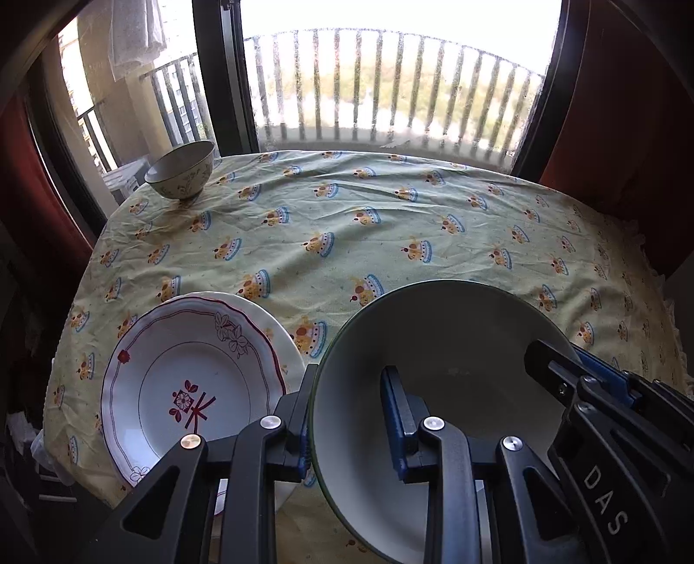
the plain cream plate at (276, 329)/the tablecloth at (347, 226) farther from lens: tablecloth
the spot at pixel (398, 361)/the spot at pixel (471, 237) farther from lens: spot at pixel (471, 237)
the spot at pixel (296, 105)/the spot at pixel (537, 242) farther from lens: spot at pixel (296, 105)
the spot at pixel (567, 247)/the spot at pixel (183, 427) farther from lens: spot at pixel (567, 247)
